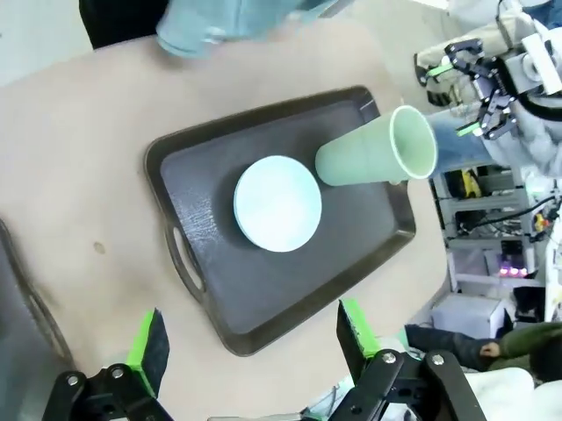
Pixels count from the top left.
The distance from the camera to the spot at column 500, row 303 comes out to 171.5 centimeters.
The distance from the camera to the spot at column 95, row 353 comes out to 30.9 centimeters.
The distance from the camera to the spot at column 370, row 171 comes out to 37.2 centimeters.
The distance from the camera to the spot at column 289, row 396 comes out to 43.4 centimeters.
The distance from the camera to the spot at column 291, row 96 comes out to 45.6 centimeters.
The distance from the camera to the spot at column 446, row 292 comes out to 211.8 centimeters.
